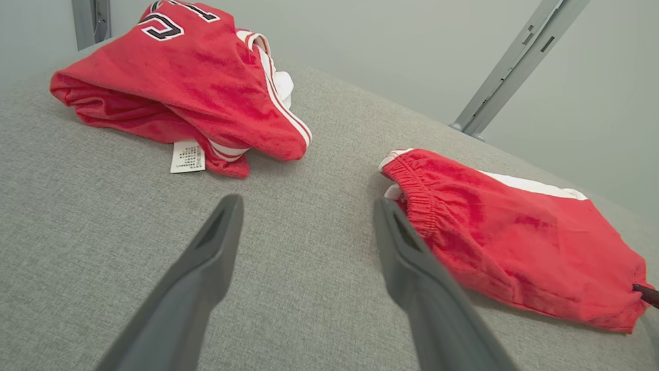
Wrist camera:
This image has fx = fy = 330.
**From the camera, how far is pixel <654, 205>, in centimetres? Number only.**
94.5

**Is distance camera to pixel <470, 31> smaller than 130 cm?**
Yes.

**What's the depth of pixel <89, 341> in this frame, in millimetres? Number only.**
154

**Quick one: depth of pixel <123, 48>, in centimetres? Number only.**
22.0

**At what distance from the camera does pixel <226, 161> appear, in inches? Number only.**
9.6

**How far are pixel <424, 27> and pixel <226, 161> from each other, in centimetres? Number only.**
68.3

